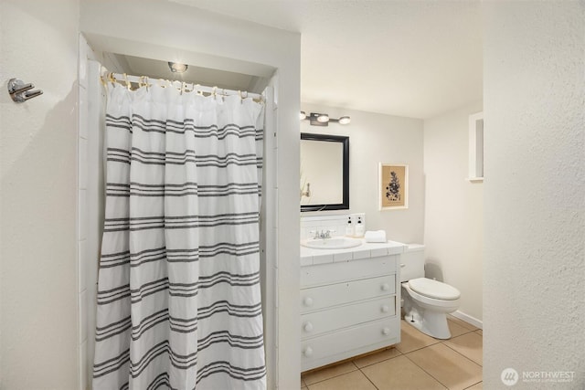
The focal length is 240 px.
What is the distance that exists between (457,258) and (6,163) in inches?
133

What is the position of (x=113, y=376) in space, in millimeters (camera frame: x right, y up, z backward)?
(-799, -813, -1084)

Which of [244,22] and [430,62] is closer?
[244,22]

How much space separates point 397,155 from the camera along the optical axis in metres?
2.93

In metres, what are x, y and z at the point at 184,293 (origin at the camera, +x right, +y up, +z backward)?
(-0.51, -0.47, -1.14)

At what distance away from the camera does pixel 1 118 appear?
606 millimetres

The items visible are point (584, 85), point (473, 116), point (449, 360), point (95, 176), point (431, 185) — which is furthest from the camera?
point (431, 185)

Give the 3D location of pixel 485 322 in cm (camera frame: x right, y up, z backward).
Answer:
(80, -53, -100)

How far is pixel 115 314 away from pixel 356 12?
6.05 ft

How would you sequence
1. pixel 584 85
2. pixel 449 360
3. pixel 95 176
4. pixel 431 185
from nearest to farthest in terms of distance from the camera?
1. pixel 584 85
2. pixel 95 176
3. pixel 449 360
4. pixel 431 185

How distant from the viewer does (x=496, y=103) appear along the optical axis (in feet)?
3.10

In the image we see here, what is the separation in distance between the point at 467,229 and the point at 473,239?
11 cm

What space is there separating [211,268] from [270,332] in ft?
1.64

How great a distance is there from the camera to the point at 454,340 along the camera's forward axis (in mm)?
2301

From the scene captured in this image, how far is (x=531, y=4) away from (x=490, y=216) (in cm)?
75

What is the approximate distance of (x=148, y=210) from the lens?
1.15 m

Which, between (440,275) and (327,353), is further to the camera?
(440,275)

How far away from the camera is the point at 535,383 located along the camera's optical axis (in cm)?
81

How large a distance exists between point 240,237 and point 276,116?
2.24ft

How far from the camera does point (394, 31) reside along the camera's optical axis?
137cm

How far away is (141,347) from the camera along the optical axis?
3.61ft

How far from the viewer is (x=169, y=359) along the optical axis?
120cm
